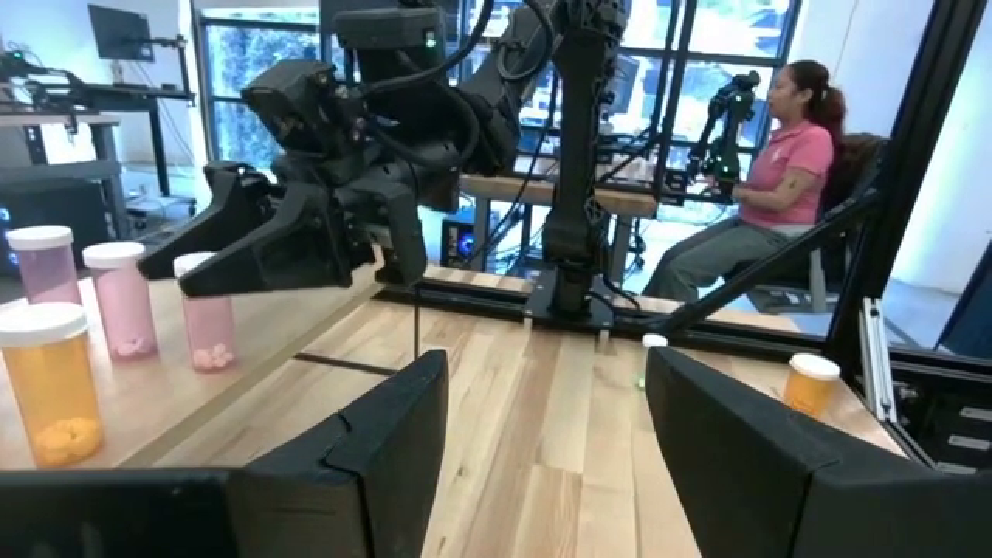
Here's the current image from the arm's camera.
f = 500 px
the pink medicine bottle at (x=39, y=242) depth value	10.8 in.
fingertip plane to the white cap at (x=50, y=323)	2.9 in.
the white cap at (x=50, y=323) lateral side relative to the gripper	Left.
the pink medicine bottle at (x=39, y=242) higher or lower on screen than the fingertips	Higher.
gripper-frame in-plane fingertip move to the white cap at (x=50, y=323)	Left: 7.1 in, down: 0.9 in.
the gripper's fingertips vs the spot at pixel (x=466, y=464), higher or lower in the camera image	Higher.
